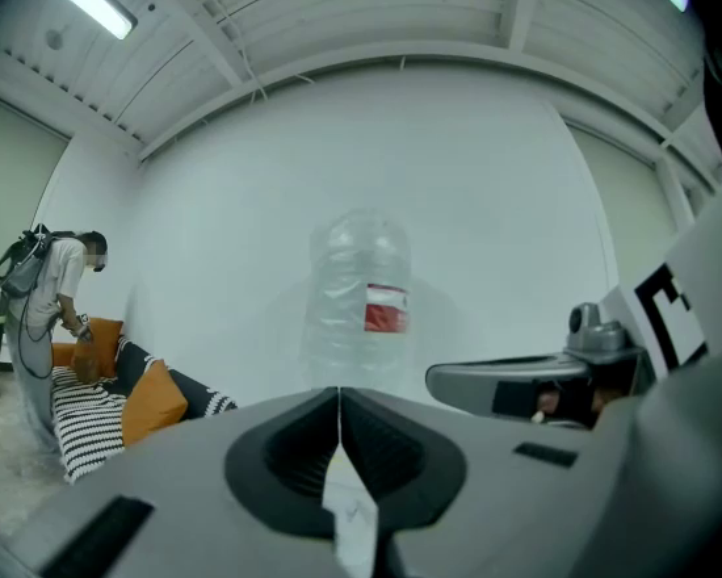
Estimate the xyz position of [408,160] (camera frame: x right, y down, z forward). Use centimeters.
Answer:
(22.1, -56.7, 79.1)

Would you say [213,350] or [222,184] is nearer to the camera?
[213,350]

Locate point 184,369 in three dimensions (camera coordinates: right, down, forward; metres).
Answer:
(-0.959, 0.449, 0.800)

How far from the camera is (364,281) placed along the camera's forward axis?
40.9cm

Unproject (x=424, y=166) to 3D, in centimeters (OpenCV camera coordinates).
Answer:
(28.4, -53.1, 77.4)

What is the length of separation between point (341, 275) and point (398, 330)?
0.567 ft

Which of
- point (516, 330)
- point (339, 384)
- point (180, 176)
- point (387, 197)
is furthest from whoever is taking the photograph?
point (180, 176)

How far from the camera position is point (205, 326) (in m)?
0.821

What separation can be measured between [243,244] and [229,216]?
247mm

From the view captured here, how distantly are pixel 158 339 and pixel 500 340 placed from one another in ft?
5.894

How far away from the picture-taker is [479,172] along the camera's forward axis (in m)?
0.729

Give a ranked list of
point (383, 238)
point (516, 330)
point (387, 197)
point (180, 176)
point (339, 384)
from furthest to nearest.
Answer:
point (180, 176) → point (387, 197) → point (516, 330) → point (383, 238) → point (339, 384)

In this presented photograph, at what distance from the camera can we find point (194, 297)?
86.8 centimetres

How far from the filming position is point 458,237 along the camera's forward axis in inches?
27.36

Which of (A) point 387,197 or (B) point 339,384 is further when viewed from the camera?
(A) point 387,197

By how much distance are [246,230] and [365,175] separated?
24.99 inches

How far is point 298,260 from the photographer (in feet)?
2.589

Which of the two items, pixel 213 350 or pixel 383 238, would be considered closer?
pixel 383 238

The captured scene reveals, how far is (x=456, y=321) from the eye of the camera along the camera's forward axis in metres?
0.640

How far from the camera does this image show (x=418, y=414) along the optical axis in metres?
0.070

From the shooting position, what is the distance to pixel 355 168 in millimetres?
829

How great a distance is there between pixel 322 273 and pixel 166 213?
5.465 ft

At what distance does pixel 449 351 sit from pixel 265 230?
3.000 feet
